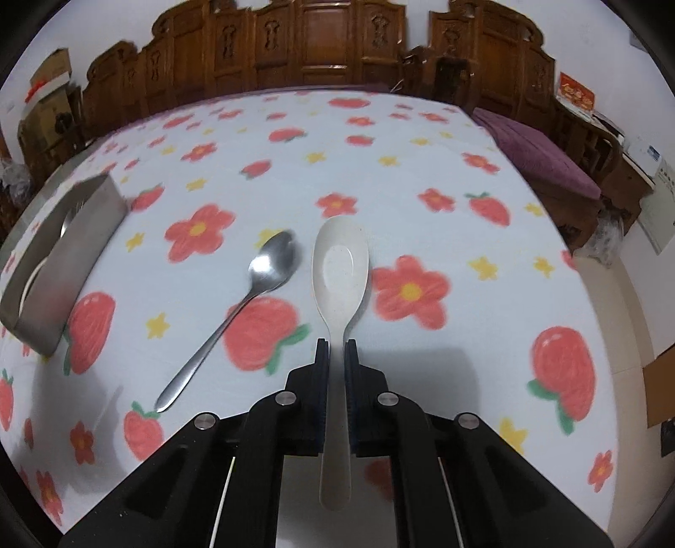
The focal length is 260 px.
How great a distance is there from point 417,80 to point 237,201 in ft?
2.193

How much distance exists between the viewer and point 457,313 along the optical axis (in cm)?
15.5

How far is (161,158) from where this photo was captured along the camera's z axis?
30.2cm

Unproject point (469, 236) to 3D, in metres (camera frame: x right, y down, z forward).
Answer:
(0.113, -0.040, 0.196)

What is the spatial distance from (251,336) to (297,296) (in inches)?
1.50

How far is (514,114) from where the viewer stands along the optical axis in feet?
2.714

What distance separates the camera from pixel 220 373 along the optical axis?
0.133m

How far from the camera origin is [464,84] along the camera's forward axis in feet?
1.635

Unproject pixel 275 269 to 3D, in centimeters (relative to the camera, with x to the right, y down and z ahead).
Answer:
(-3.9, -0.9, 16.4)

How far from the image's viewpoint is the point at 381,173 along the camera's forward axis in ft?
0.809

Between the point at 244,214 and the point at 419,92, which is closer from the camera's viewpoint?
the point at 244,214

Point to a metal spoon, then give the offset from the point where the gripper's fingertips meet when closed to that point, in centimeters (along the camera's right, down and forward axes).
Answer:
(236, 310), offset (-6.4, -2.0, 2.6)

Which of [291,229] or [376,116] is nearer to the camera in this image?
[291,229]

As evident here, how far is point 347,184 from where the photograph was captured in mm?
234

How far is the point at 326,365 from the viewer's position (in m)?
0.102

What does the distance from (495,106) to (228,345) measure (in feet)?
4.554

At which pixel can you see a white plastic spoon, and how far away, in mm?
(339,269), 147 mm

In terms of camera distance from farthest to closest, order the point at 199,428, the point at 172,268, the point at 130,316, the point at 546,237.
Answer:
the point at 546,237 → the point at 172,268 → the point at 130,316 → the point at 199,428

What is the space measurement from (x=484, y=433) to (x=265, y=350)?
0.118 m
